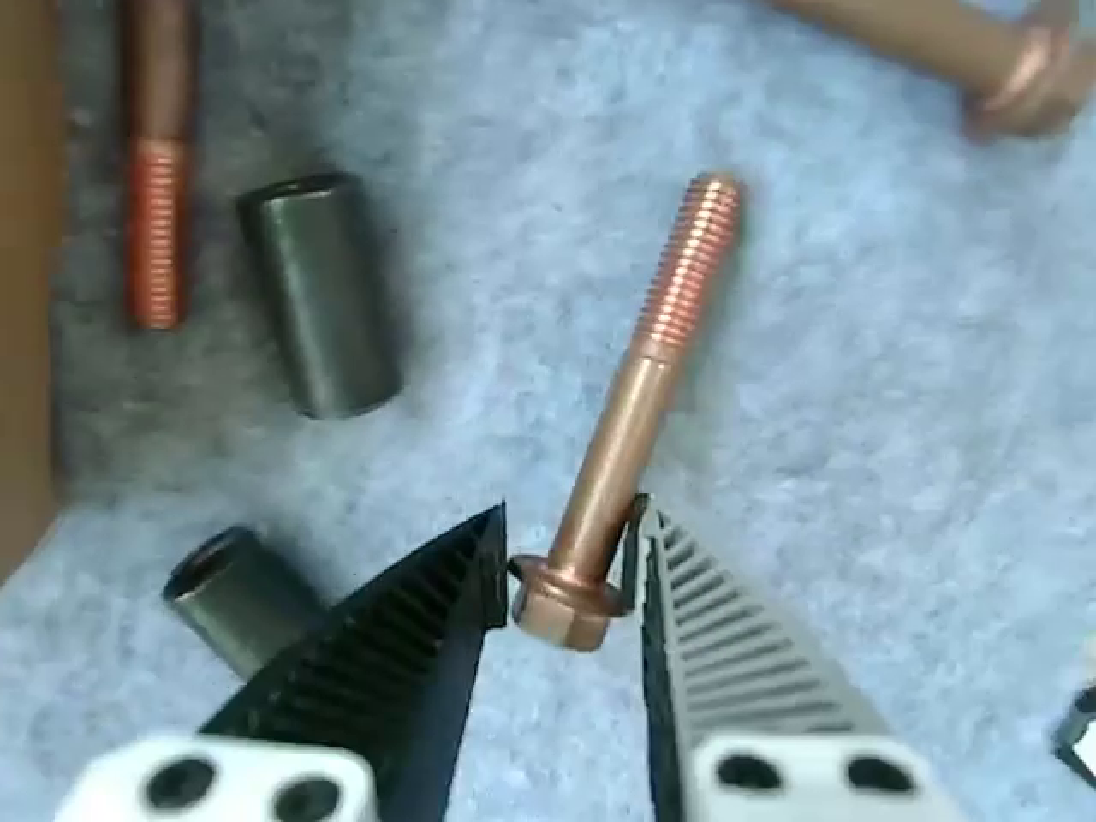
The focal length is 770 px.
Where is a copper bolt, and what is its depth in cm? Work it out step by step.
Position in the image: (649, 367)
Edge pixels: (550, 641), (689, 185)
Apparent size = √((689 − 550)² + (641 − 185)²) = 477 px
Physical size ≈ 7.3 cm
Depth = focal length × physical size / apparent size = 770 × 7.3 / 477 = 11.8 cm
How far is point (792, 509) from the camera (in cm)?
14.7
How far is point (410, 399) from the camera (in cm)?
13.2
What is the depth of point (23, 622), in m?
0.146
